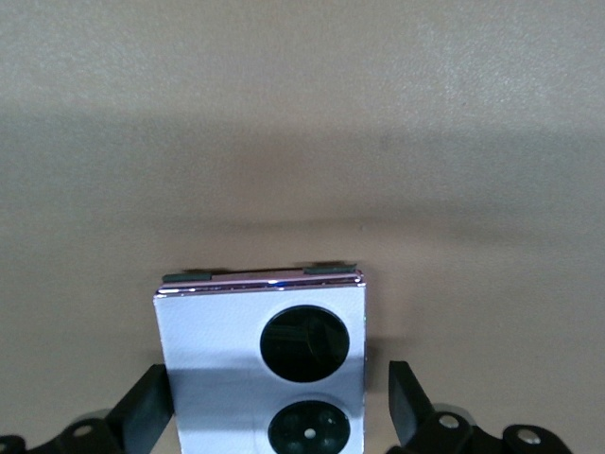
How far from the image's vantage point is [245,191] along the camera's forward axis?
12.9cm

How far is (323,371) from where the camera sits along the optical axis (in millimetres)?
135

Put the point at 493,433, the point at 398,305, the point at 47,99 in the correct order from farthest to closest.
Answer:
the point at 493,433
the point at 398,305
the point at 47,99

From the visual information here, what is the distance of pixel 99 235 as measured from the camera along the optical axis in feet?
0.430

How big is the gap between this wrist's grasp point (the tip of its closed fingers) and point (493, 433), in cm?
10.1

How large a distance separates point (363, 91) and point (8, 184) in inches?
4.91

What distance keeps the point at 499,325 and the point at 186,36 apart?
0.518 ft

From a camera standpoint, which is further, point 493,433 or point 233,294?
point 493,433

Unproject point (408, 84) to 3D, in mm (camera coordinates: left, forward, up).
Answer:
(-34, 122, 49)

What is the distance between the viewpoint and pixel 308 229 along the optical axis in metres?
0.135

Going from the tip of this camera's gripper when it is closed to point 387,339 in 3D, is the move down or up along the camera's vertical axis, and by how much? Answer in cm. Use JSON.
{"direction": "up", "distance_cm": 1.8}

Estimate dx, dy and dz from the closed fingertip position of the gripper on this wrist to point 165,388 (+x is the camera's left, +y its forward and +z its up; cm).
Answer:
(4.4, -2.3, 0.1)

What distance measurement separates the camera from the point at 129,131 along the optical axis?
0.122 m

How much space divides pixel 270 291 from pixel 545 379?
128mm

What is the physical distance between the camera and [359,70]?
12.0cm

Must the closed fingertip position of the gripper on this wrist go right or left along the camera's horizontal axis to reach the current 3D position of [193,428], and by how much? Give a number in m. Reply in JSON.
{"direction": "left", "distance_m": 0.033}

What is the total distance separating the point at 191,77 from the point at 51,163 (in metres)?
0.056

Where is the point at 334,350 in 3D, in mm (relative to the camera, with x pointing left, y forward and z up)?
(-10, 133, -43)

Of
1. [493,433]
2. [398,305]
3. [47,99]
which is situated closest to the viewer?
[47,99]

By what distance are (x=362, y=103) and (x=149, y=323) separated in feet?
0.375

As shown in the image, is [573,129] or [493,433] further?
[493,433]

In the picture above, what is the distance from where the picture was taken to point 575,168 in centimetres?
13.2

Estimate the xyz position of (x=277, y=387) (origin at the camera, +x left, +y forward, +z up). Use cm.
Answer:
(1.1, 13.7, -5.9)

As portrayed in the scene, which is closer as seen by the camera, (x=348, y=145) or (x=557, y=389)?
(x=348, y=145)

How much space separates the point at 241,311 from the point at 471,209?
0.300ft

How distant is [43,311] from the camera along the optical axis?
5.45 inches

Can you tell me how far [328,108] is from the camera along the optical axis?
123mm
